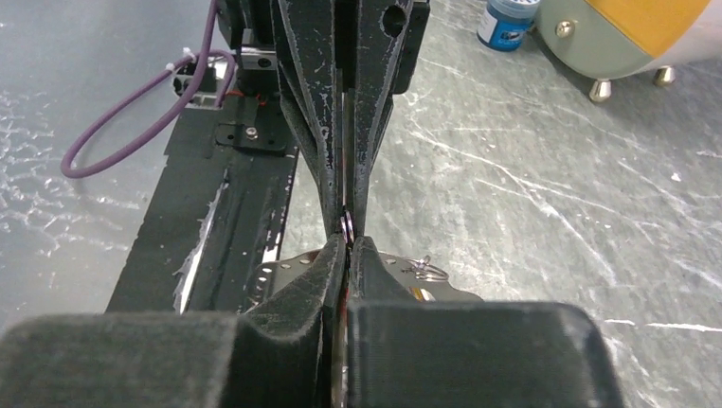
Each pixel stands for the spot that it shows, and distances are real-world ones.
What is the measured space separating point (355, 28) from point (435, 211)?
28.6 cm

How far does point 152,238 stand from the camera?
34.6 cm

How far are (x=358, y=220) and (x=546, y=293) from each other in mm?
284

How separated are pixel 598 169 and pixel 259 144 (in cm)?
37.6

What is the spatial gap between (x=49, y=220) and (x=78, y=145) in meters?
0.081

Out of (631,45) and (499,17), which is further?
(499,17)

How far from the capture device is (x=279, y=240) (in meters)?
0.364

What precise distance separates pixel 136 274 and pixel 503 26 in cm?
51.3

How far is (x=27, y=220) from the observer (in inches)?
13.55

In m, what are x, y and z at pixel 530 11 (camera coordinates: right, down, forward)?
(0.217, -0.247, 0.516)

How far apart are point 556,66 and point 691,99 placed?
0.195 metres

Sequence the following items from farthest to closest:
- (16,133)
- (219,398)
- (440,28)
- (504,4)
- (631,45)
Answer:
(440,28)
(504,4)
(631,45)
(16,133)
(219,398)

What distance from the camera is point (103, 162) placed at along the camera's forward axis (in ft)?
1.230

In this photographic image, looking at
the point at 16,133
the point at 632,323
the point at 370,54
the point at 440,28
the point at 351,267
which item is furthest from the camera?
the point at 440,28

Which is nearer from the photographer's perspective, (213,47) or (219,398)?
(219,398)

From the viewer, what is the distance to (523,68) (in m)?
0.550

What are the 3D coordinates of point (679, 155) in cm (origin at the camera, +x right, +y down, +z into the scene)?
(39.0, -5.9, 48.9)

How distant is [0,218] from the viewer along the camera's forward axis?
34.3cm

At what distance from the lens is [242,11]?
0.347 metres

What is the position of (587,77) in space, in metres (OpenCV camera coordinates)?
(0.290, -0.162, 0.513)

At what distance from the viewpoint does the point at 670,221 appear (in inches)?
16.93

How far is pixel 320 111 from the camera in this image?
138 millimetres
